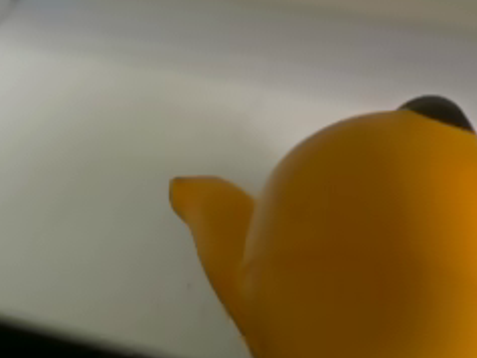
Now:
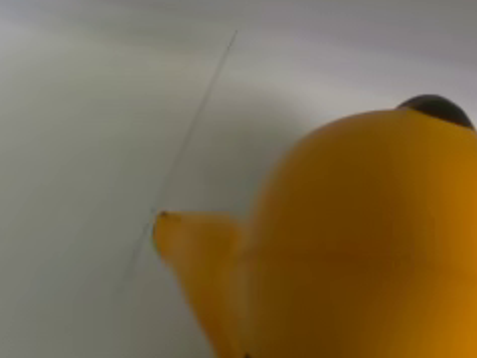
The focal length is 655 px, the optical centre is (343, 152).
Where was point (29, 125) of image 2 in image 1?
[118, 139]
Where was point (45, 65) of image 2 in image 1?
[127, 95]
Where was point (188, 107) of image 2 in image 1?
[236, 123]
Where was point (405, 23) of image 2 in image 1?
[399, 58]
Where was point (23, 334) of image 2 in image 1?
[123, 283]
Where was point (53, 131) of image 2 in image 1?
[136, 142]
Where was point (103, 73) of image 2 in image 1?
[172, 100]
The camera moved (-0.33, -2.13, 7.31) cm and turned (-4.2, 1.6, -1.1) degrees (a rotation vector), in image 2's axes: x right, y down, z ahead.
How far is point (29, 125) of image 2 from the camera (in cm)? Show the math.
Same point in image 1: (118, 139)
Lens distortion: small
With the camera's turn undone = (118, 139) rotated by (4.2, -1.6, 1.1) degrees = (97, 86)
Parallax in x = 97 - 29 = 68 px
Pixels from centre = 97 - 343 = -246 px
Depth = (focal length * move right - pixels from centre * move ahead) / parallax = (655 * (-0.33) - (-246) * 7.31) / 68 = (-216.15 - (-1798.26)) / 68 = 1582.11 / 68 = 23.3 cm
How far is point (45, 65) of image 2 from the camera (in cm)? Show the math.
Same point in image 1: (127, 95)
Lens distortion: small
With the camera's turn undone = (127, 95) rotated by (4.2, -1.6, 1.1) degrees = (106, 41)
Parallax in x = 106 - 45 = 61 px
Pixels from centre = 106 - 343 = -237 px
Depth = (focal length * move right - pixels from centre * move ahead) / parallax = (655 * (-0.33) - (-237) * 7.31) / 61 = (-216.15 - (-1732.47)) / 61 = 1516.32 / 61 = 24.9 cm
